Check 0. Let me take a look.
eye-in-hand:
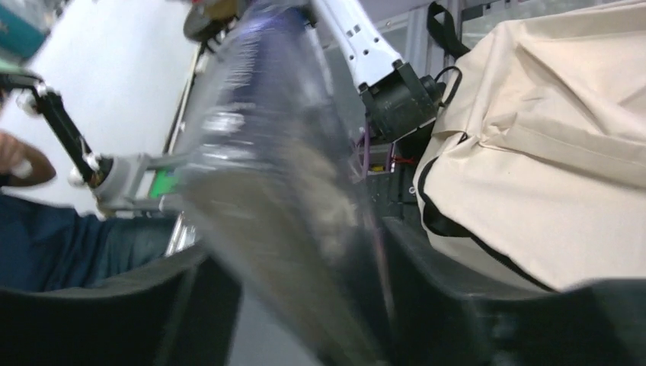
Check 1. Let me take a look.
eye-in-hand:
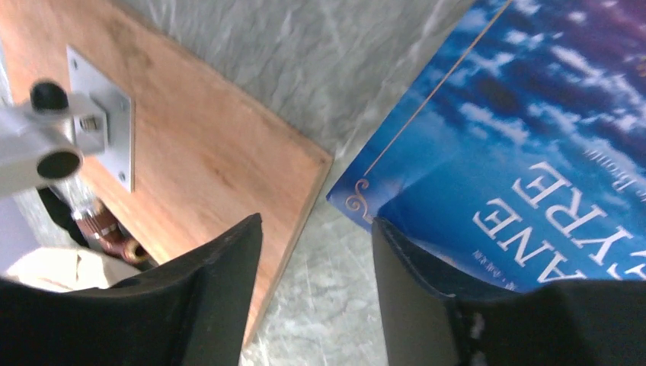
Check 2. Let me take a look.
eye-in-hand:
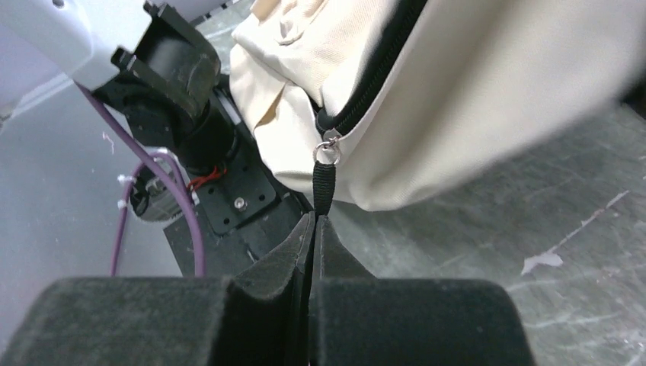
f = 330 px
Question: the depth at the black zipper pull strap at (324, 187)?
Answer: It's about 14.5 centimetres away.

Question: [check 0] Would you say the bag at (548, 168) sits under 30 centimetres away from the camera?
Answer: No.

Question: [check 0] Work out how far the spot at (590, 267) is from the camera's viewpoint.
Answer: It's roughly 26.1 centimetres from the lens.

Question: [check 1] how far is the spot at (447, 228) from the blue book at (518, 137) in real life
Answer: It comes to 4.2 centimetres.

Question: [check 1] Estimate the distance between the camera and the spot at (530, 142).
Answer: Somewhere near 10.3 centimetres.

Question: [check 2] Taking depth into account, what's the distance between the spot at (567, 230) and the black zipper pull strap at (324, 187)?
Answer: Looks like 23.1 centimetres.

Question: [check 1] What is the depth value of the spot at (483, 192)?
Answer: 11.6 centimetres from the camera.

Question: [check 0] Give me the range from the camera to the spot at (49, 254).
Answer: I'd estimate 82.0 centimetres.

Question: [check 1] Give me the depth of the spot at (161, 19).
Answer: Depth: 23.1 centimetres.

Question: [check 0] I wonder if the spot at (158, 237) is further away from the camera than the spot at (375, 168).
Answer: Yes.

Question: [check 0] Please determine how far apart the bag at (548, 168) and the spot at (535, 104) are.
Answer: I'd say 7.9 centimetres.

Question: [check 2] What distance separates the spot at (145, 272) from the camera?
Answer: I'd say 31.3 centimetres.

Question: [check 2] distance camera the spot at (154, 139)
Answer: Close to 27.6 centimetres.

